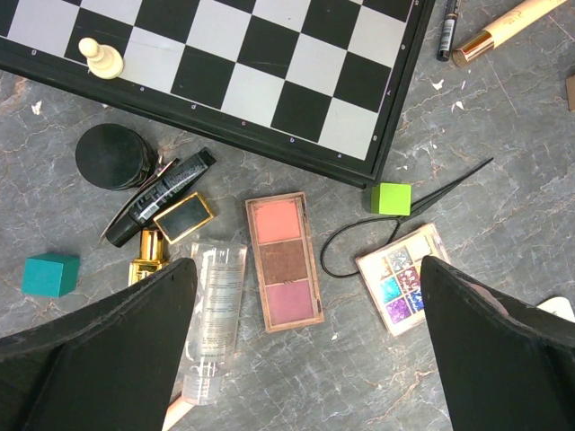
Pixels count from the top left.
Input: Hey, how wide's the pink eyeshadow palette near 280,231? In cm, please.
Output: 4.5
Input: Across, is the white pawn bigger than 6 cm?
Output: no
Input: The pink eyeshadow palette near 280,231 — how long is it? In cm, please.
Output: 10.5
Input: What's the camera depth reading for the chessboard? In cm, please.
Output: 27.1
